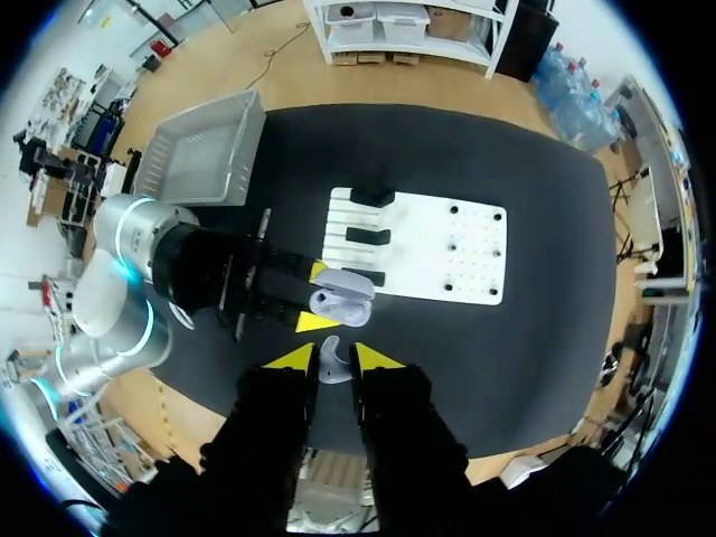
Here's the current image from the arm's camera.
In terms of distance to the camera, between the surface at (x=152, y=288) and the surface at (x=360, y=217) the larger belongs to the surface at (x=152, y=288).
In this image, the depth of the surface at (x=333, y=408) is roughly 13.9 in.
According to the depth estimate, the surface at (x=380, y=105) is 14.9 in from the camera.
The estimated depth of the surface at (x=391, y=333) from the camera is 13.8 in.
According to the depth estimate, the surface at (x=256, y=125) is 15.4 in from the camera.
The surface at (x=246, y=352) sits 15.2 in from the camera.
